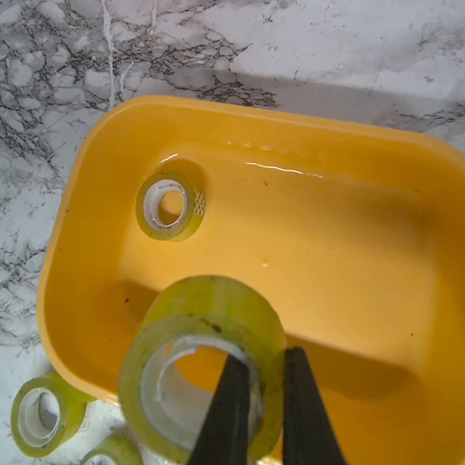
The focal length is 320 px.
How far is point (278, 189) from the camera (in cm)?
24.1
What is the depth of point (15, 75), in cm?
31.9
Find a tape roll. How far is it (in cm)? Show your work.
Position in the image: (40, 435)
Edges: (15, 396), (73, 435)
Apparent span = √((73 − 15)² + (435 − 396)²) = 70 px
Actual span ≈ 5.1 cm
Distance = focal length × actual span / apparent span = 320 × 5.1 / 70 = 23.3 cm
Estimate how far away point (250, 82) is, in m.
0.269
